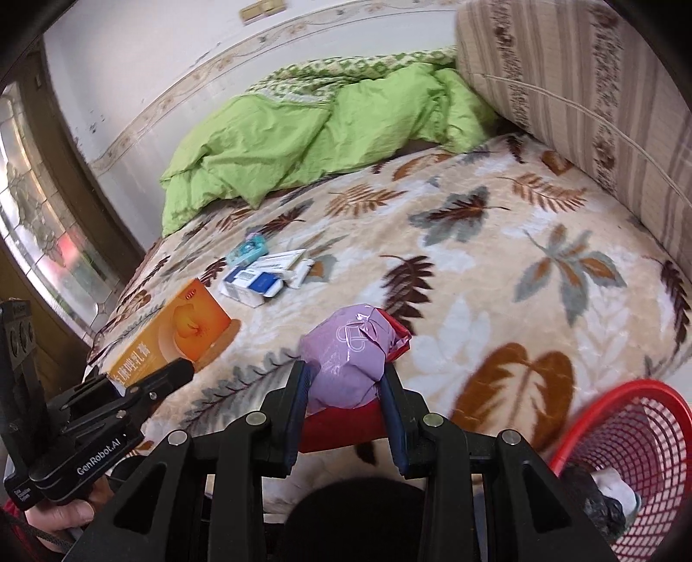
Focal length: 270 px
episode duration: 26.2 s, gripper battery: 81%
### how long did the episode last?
the episode lasted 26.2 s.

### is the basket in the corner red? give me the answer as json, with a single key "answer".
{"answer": "yes"}

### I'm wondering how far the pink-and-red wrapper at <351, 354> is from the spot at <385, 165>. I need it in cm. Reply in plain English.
The 3D distance between the spot at <385, 165> and the pink-and-red wrapper at <351, 354> comes to 60.7 cm.

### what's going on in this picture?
a black gripper is holding a crumpled pink and red packet over a bed with a leaf-patterned cover, with a few small boxes, a bright green blanket and a red basket around it.

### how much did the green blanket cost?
can't tell from the photo

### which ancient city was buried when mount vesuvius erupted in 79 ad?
pompeii was buried in that eruption, along with nearby herculaneum.

